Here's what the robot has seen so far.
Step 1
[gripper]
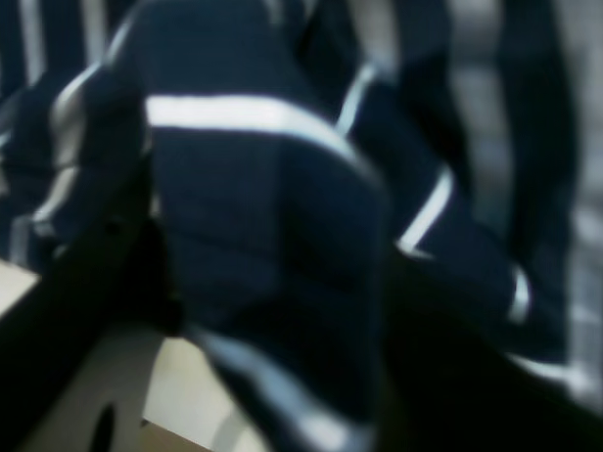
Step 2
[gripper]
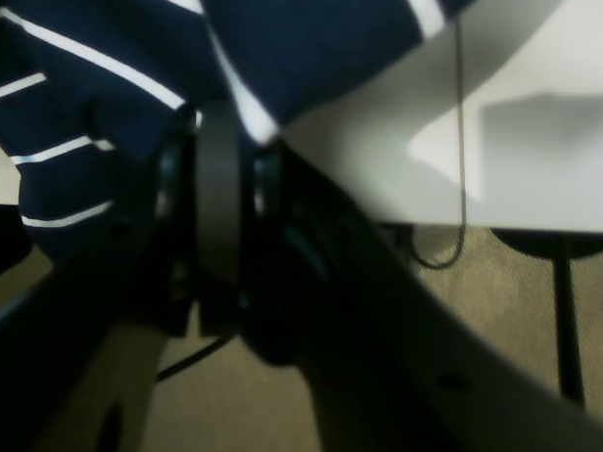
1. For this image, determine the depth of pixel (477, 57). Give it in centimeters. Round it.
14 cm
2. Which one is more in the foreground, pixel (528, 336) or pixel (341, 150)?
Pixel (341, 150)
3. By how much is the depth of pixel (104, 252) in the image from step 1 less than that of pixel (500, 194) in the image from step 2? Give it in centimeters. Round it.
8 cm
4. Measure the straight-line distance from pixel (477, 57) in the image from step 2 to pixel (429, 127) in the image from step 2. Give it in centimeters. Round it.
2 cm
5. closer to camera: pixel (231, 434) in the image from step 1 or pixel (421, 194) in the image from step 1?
Pixel (421, 194) in the image from step 1
